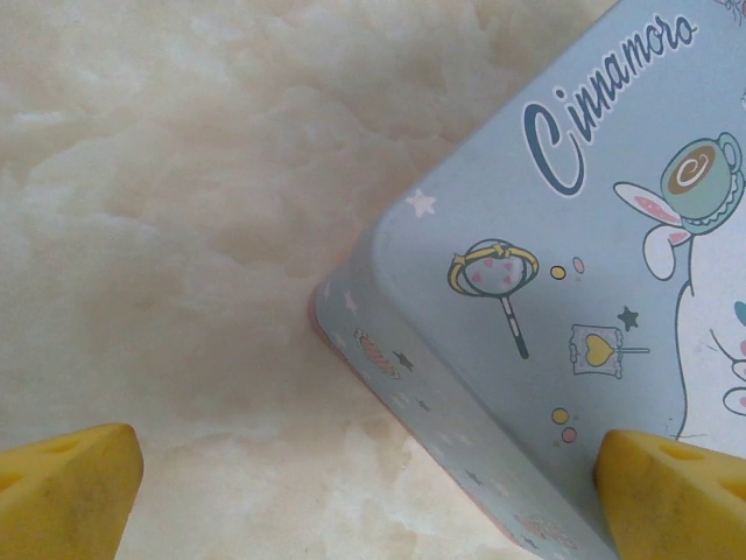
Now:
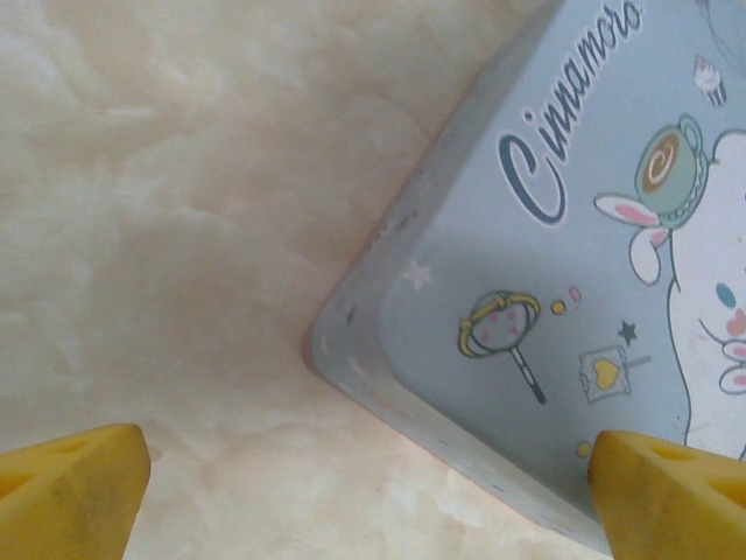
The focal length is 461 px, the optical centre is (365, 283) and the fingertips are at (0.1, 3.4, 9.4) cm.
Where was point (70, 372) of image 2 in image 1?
out of view
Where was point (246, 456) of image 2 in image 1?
[170, 472]
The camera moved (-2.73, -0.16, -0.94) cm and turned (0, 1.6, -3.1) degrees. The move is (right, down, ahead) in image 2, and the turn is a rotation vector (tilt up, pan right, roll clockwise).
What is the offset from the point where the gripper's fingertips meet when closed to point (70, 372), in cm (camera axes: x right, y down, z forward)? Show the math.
In image 1: out of view, so can't triangulate
Estimated depth ≈ 13.1 cm
Right of the camera = (x - centre x) * depth / focal length = (70 - 365) * 13.1 / 461 = -8.4 cm
Down from the camera = (y - centre y) * depth / focal length = (372 - 283) * 13.1 / 461 = 2.5 cm
From the fingertips = (right, down, depth) - fingertips = (-8.4, 2.5, 13.1) - (0.1, 3.4, 9.4) = (-8.5, -0.9, 3.7) cm
Between the fingers? no
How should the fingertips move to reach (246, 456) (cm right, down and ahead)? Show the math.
In image 1: (170, 472)
Lens distortion: small
Corrected for the turn = (170, 472) rotated by (0, -1.6, 3.1) degrees = (145, 463)
Disparity in x = 145 - 246 = -101 px
Pixels from centre = 145 - 365 = -220 px
Depth = (focal length * move right - pixels from centre * move ahead) / disparity = (461 * (-2.73) - (-220) * (-0.94)) / (-101) = (-1258.53 - 206.8) / (-101) = -1465.33 / (-101) = 14.5 cm
Right of the camera = (x - centre x) * depth / focal length = (246 - 365) * 14.5 / 461 = -3.7 cm
Down from the camera = (y - centre y) * depth / focal length = (456 - 283) * 14.5 / 461 = 5.4 cm
From the fingertips = (right, down, depth) - fingertips = (-3.7, 5.4, 14.5) - (0.1, 3.4, 9.4) = (-3.8, 2.0, 5.1) cm
Between the fingers? no
